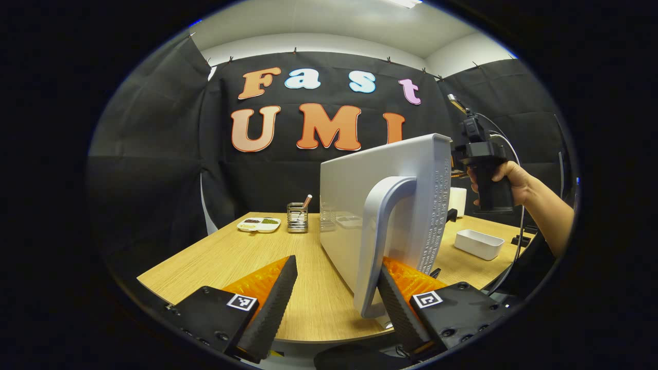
> Estimate depth: the surface at <204, 215>.
823 mm
> How much larger is the depth of the surface at <317, 153> than that of the tabletop at pixel <241, 252>?
579 mm
> how far away is the surface at <410, 178> from the camera in this shot
114 mm
> how far away is the tabletop at pixel <241, 252> from the surface at <201, 259>
117 mm
